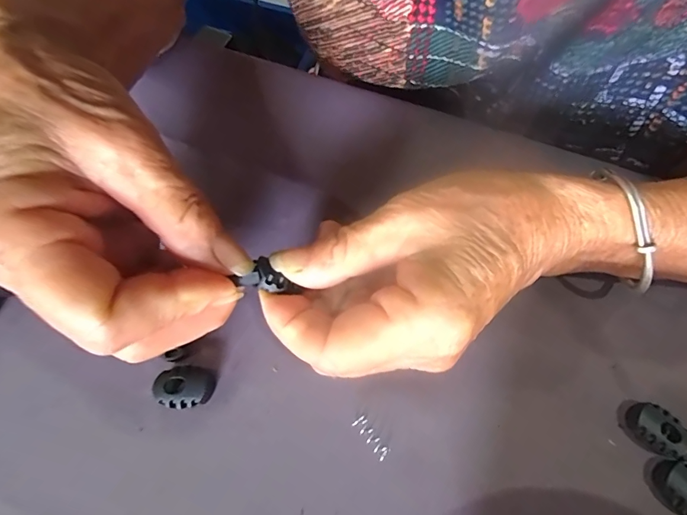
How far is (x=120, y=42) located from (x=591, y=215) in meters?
0.22

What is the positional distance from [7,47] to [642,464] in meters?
0.27

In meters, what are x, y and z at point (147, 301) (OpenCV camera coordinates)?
(-0.059, 0.013, 0.125)

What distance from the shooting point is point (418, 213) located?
0.457ft

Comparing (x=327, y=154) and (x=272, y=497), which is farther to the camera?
(x=327, y=154)

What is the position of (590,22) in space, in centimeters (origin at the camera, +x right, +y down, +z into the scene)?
(10.6, -10.0, 16.1)

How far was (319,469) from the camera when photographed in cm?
16.0

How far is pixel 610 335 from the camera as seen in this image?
17.5 cm

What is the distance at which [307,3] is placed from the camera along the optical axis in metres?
0.25

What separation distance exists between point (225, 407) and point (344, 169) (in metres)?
0.13

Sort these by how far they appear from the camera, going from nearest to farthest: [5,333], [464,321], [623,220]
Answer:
[464,321]
[623,220]
[5,333]

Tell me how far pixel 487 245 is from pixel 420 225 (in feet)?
0.08

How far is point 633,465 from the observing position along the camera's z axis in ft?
0.51

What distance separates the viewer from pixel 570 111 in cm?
20.8

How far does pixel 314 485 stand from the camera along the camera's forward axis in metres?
0.16

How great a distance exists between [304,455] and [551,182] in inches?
5.74

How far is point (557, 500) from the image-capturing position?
0.498ft

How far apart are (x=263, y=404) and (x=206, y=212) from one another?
3.34 inches

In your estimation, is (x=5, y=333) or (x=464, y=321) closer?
(x=464, y=321)

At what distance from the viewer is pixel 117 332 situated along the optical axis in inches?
4.70

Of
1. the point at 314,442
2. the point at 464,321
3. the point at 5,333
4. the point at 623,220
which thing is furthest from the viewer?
the point at 5,333

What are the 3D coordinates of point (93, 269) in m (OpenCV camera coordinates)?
(-0.071, 0.004, 0.119)

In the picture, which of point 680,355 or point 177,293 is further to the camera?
point 680,355
